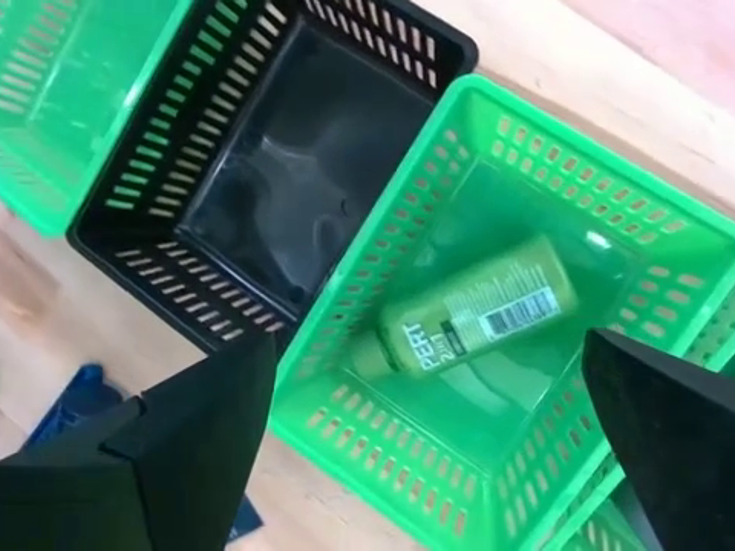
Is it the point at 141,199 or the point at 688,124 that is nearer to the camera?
the point at 688,124

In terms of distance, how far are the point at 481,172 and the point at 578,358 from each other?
93mm

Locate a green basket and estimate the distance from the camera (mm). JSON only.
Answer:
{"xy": [672, 247], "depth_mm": 180}

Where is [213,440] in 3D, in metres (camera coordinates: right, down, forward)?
(-0.024, 0.025, 0.078)

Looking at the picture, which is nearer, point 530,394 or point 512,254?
point 512,254

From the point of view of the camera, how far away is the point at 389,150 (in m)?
0.233

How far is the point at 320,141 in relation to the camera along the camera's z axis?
0.243 metres

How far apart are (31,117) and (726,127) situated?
0.346 m

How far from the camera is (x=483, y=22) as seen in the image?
8.75 inches

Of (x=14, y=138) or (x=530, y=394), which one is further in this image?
(x=14, y=138)

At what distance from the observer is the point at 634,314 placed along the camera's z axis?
192 mm

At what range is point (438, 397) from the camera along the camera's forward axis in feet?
0.764

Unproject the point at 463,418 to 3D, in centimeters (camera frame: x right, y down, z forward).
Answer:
(4.5, 6.7, 23.1)

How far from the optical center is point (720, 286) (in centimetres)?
15.2

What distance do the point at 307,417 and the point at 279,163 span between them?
12.3 cm

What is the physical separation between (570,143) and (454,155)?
53mm

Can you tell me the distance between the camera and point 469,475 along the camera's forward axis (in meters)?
0.223

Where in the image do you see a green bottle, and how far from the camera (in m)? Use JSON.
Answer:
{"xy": [473, 328], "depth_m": 0.201}

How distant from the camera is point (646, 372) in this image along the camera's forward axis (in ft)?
0.271
